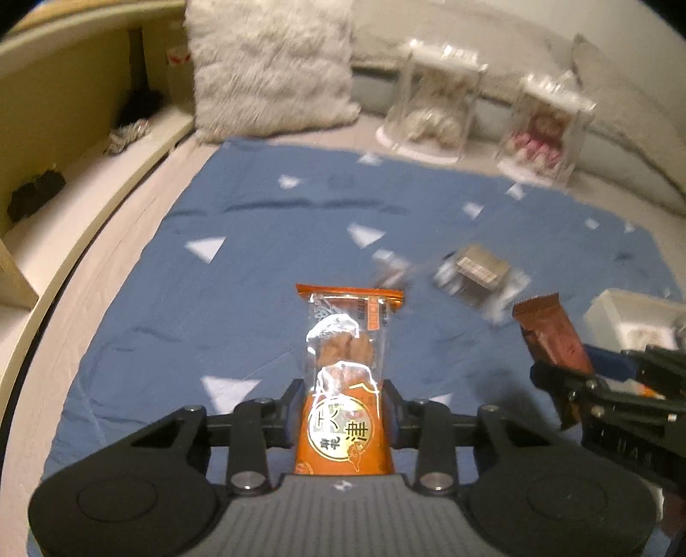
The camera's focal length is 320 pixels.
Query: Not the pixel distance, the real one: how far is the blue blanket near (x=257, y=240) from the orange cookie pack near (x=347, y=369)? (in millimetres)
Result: Approximately 234 mm.
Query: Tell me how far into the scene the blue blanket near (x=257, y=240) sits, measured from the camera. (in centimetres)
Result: Its depth is about 32.7 cm.
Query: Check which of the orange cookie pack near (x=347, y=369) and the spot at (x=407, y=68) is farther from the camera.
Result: The farther one is the spot at (x=407, y=68).
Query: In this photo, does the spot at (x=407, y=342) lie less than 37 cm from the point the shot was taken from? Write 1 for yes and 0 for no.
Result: 1
